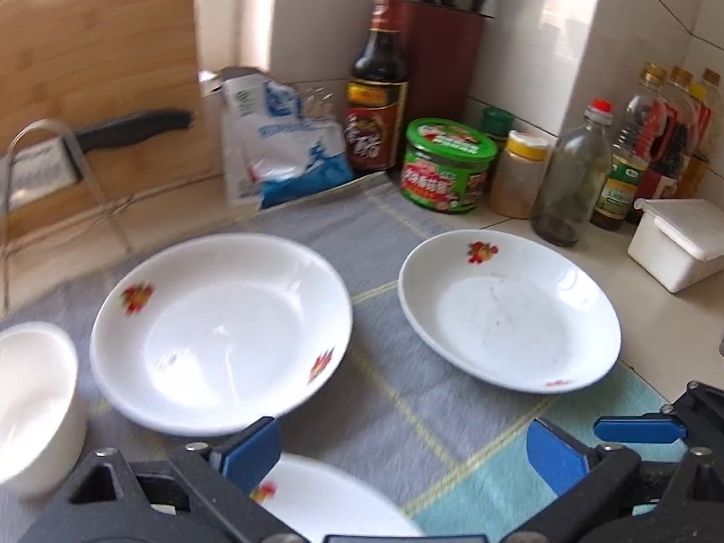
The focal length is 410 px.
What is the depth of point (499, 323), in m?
0.34
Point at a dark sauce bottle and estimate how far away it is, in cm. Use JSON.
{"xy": [378, 83], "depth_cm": 40.5}
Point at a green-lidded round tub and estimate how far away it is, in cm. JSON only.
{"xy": [448, 164], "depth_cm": 42.1}
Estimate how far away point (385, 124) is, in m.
0.44
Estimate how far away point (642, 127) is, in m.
0.43
